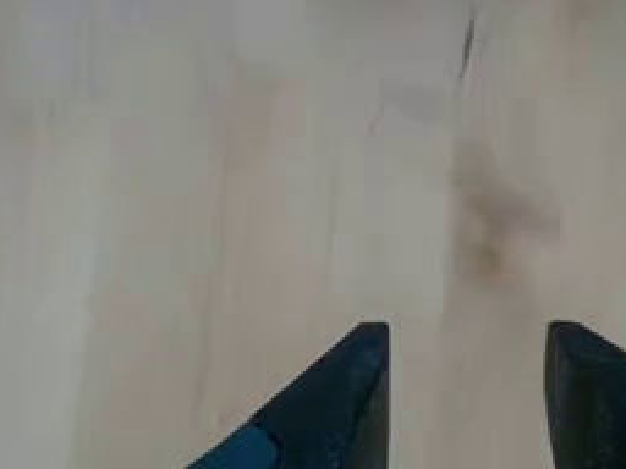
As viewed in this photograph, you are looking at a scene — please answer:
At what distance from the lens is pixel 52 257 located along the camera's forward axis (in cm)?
32.5

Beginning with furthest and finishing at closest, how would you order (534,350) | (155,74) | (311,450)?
(155,74) > (534,350) > (311,450)

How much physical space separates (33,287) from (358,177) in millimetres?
136

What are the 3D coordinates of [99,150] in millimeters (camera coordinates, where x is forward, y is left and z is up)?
(330, 86, 34)

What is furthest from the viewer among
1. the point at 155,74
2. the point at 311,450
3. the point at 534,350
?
the point at 155,74

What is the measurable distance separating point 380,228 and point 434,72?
6.9cm

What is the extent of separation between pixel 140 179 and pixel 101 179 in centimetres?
1.6

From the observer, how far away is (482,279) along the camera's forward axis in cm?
31.1

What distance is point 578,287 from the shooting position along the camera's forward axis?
30.7 cm

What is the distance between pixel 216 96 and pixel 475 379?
0.155 metres

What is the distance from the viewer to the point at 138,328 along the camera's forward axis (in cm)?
31.9

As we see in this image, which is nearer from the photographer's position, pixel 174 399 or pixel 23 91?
pixel 174 399

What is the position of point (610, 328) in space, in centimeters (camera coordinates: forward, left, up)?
(30.4, -11.8, -3.7)

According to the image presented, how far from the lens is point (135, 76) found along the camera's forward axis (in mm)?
333

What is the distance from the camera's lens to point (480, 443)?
0.303 metres

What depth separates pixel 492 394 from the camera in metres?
0.305

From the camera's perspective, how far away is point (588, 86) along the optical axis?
31.7 cm

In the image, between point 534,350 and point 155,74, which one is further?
point 155,74

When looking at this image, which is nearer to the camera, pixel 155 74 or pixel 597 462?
pixel 597 462

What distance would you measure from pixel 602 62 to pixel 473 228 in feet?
0.293

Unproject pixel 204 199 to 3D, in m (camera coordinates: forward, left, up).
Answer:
(0.324, 0.043, 0.014)

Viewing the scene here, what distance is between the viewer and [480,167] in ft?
1.039

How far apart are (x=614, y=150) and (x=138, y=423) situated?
8.59 inches
